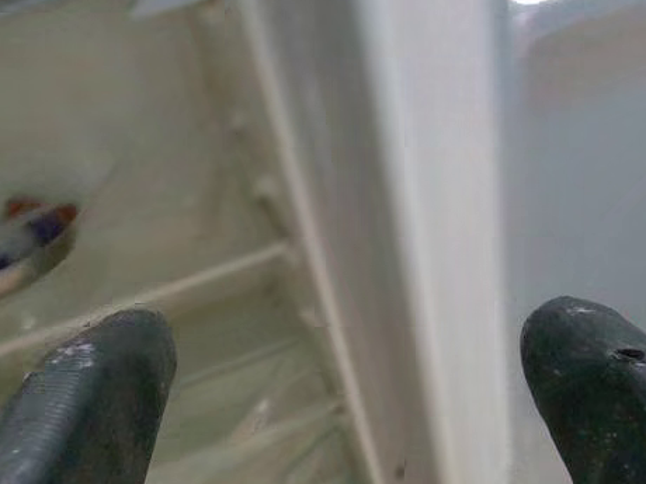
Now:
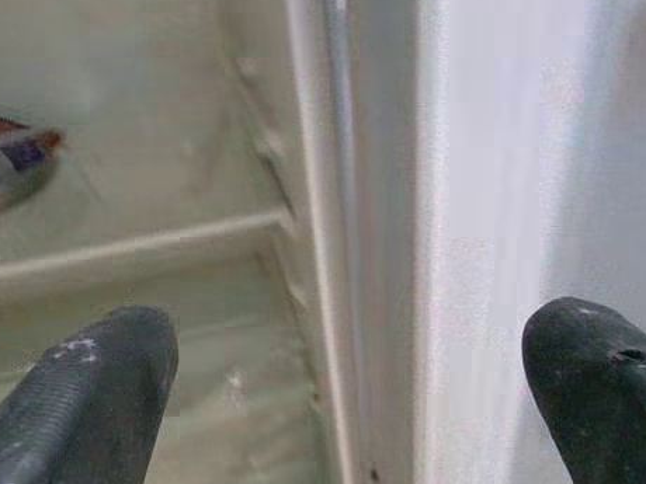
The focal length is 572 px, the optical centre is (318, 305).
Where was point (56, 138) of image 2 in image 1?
[73, 209]
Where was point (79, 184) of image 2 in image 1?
[97, 248]
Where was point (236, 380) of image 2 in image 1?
[264, 407]
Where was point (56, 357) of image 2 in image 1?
on the gripper
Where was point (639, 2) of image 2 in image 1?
[524, 46]
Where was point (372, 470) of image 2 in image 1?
[398, 469]
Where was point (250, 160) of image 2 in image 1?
[248, 204]
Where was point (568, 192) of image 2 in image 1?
[507, 196]
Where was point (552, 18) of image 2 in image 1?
[460, 68]
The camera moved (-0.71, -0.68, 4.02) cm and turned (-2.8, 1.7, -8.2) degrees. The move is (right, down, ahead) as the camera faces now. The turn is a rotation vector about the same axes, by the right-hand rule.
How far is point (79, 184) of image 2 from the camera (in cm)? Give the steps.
Match in image 1: (97, 248)
Lens distortion: small
With the camera's turn undone = (97, 248) rotated by (2.8, -1.7, 8.2) degrees = (88, 186)
Shift in x = 88 - 79 = 9 px, too small to triangulate
Estimated depth ~ 48.2 cm
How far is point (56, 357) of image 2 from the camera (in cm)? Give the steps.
Match in image 1: it moves with the camera, so can't triangulate
Estimated depth ~ 7.3 cm
